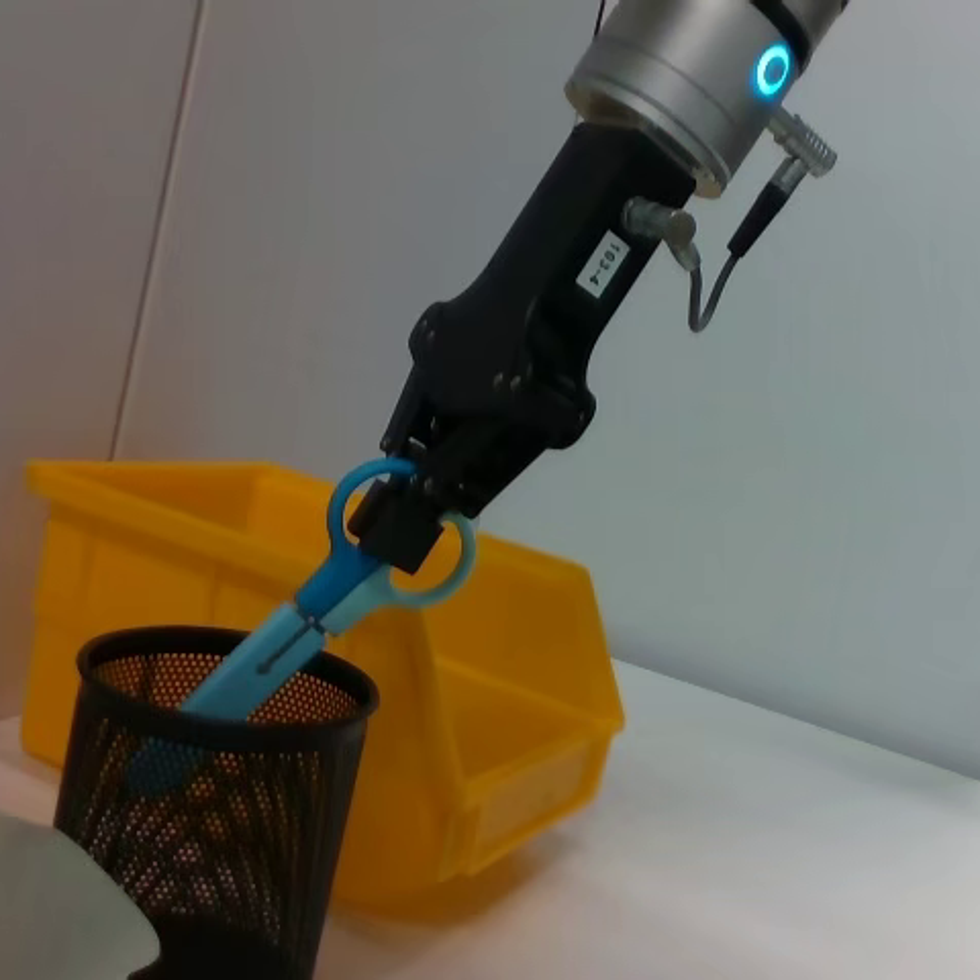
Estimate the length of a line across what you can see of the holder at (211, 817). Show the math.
Physical size ~ 7.7 cm
Opposite edges: (60, 786), (345, 828)
Apparent size = sqrt((345 - 60)**2 + (828 - 786)**2) = 288 px
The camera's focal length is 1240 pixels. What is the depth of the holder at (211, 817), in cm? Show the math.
Distance from the camera = focal length * physical size / apparent size = 1240 * 7.7 / 288 = 33.2 cm
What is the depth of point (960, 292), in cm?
82.1
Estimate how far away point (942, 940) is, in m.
0.553
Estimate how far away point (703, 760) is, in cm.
71.5
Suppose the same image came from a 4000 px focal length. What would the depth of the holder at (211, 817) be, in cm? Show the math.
Distance from the camera = focal length * physical size / apparent size = 4000 * 7.7 / 288 = 106.9 cm
